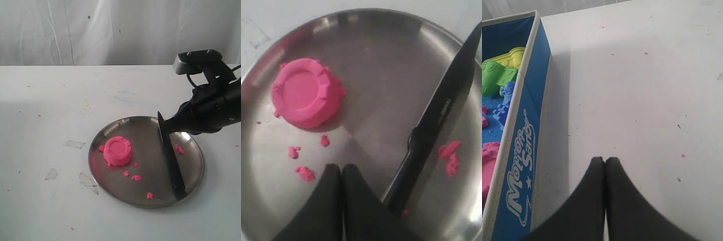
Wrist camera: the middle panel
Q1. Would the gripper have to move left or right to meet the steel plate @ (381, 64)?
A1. Right.

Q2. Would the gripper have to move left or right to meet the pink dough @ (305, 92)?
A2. Left.

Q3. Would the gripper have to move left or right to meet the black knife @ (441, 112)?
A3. Right.

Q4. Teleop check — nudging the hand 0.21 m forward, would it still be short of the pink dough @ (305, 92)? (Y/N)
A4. N.

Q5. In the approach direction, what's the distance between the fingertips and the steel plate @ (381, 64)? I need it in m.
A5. 0.186 m forward.

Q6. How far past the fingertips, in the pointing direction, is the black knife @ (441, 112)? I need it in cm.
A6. Something like 14.2 cm.

